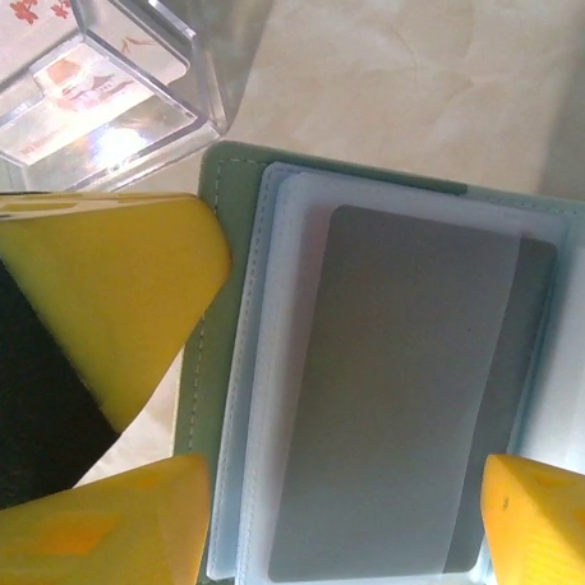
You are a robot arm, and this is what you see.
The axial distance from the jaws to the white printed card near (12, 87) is 10.0 cm.
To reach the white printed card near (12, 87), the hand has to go left.
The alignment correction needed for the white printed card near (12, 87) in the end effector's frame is 10.4 cm left and 6.2 cm up.
